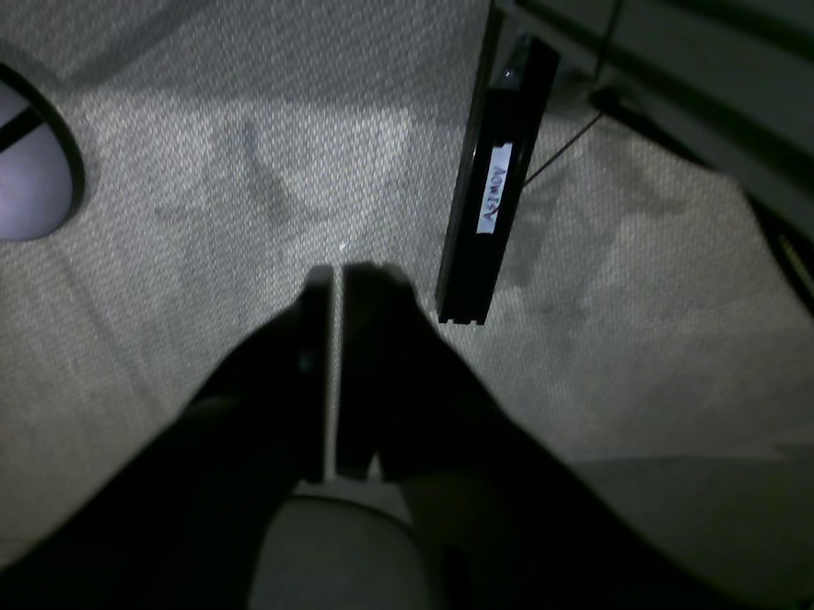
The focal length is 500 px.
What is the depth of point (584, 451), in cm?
82.7
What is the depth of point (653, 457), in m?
0.830
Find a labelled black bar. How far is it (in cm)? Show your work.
Position in the image: (496, 185)
Edges: (461, 163), (525, 176)
Apparent size = sqrt((525 - 461)**2 + (176 - 163)**2) = 65 px
Physical size ~ 6.7 cm
Depth = focal length * physical size / apparent size = 500 * 6.7 / 65 = 51.5 cm
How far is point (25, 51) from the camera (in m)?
0.503
